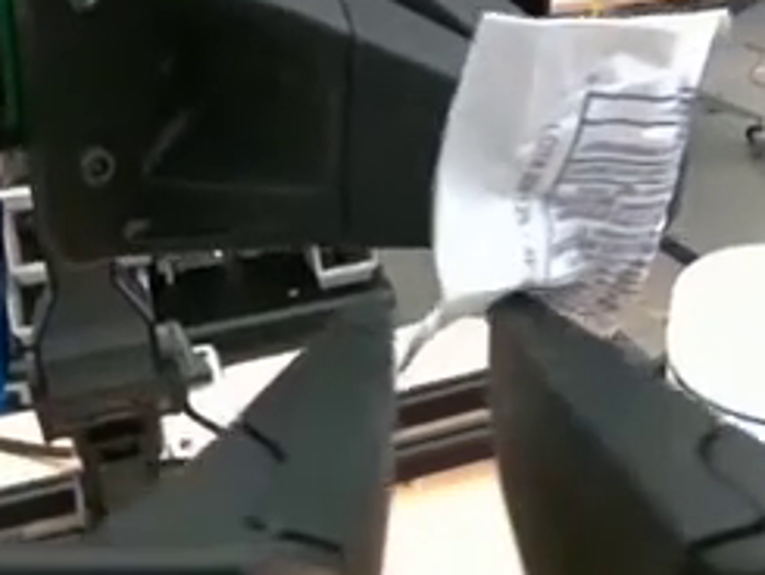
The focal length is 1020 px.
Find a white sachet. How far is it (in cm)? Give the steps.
Location: (572, 104)
Edge pixels: (440, 154), (668, 221)
Span in pixels = √((668 - 440)² + (221 - 154)²) = 238 px
Real span ≈ 2.5 cm
Depth = focal length · real span / span in pixels = 1020 · 2.5 / 238 = 10.7 cm
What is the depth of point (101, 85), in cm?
14.1
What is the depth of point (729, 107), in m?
3.553
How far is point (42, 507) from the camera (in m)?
0.648
